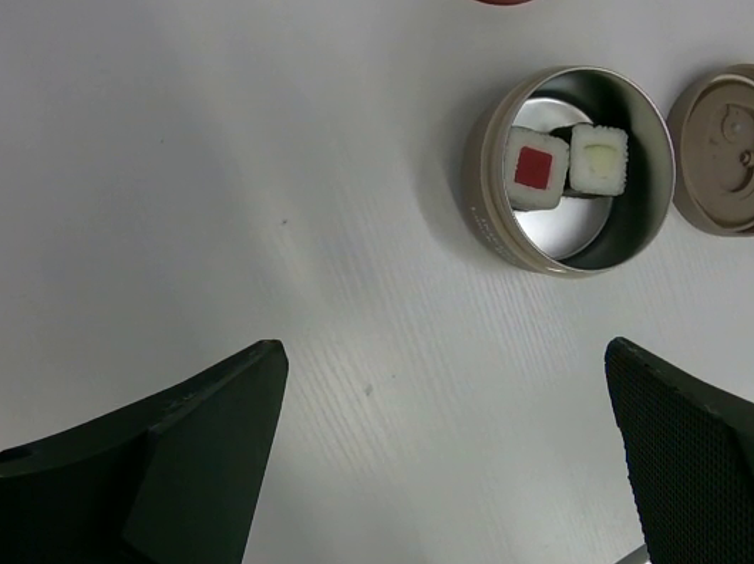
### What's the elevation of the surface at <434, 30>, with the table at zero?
Its height is 0.000 m.

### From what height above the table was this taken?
It's 0.305 m up.

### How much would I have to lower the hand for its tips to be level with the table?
The drop is 0.167 m.

